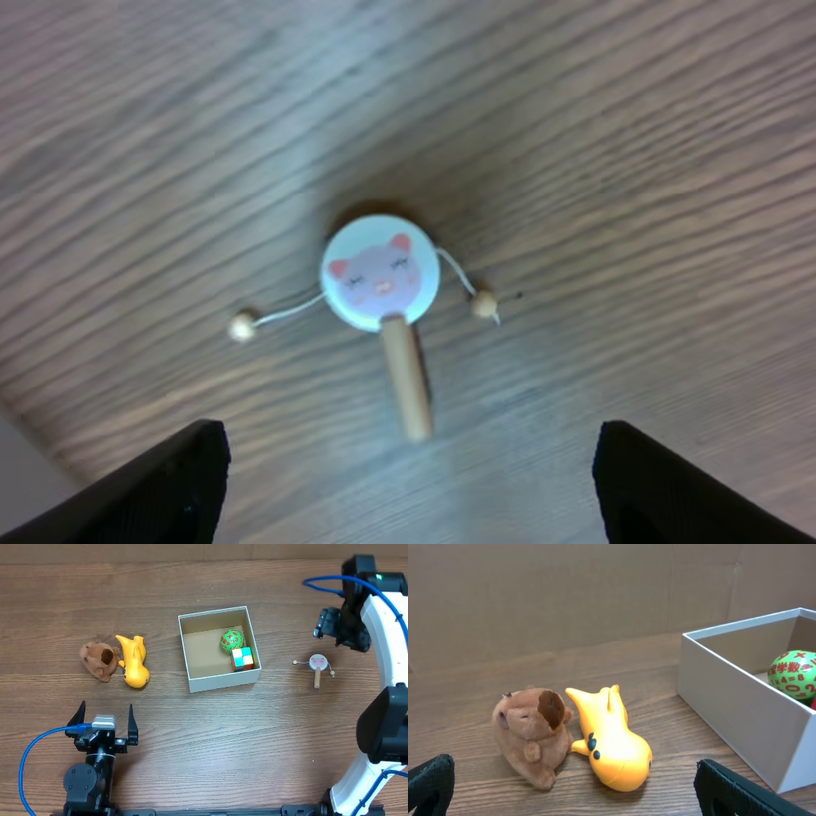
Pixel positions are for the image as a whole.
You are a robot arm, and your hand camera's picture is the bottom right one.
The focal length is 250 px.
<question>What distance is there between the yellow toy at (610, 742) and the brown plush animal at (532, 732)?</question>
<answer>about 78 mm</answer>
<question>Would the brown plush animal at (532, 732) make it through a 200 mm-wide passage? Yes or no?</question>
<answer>yes</answer>
